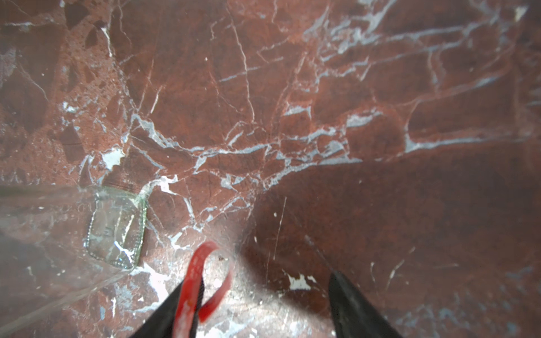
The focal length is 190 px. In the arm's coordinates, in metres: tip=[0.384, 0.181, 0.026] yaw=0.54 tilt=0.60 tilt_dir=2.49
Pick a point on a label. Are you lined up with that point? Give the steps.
Label: at (193, 278)
Where the gripper would land, going straight down: (273, 264)
Gap right in the picture ≈ -0.029 m
Gap up in the picture ≈ 0.004 m
Picture right, in the arm's axes = (cos(yaw), sin(yaw)) = (cos(0.54), sin(0.54)) = (0.858, 0.514)
Picture up, in the arm's axes = (-sin(yaw), cos(yaw)) = (-0.514, 0.858)
Move = gap right * picture right + gap up * picture up = -0.029 * (0.858, 0.514) + 0.004 * (-0.514, 0.858) = (-0.027, -0.011) m
New position = tip + move = (0.384, 0.181) + (-0.027, -0.011) = (0.357, 0.170) m
Distance to move = sqrt((-0.027)^2 + (-0.011)^2) = 0.029 m
Lined up (within 0.02 m)? 0.029 >= 0.02, so no
